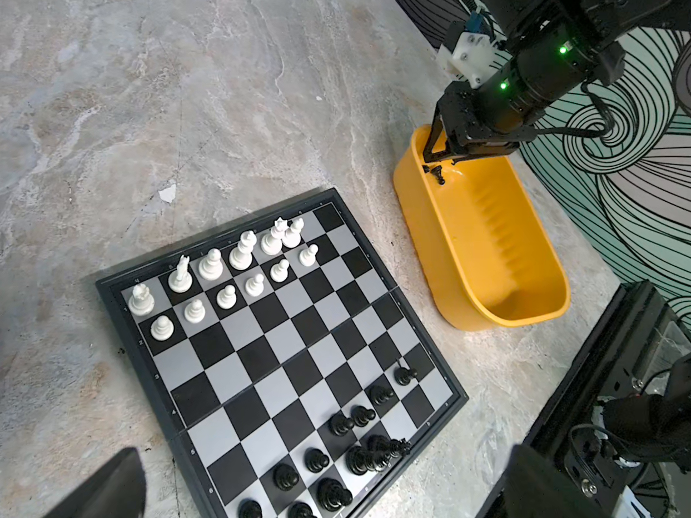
How far sideways must you move the gripper to be aligned with the board at pixel (248,380)?
1. 5.7 centimetres left
2. 5.7 centimetres right
=> 1. 5.7 centimetres left
What's the camera's distance to the board at pixel (248,380)?
1. 10.8 centimetres
2. 50.0 centimetres
3. 30.0 centimetres
4. 18.0 centimetres
=> 3. 30.0 centimetres
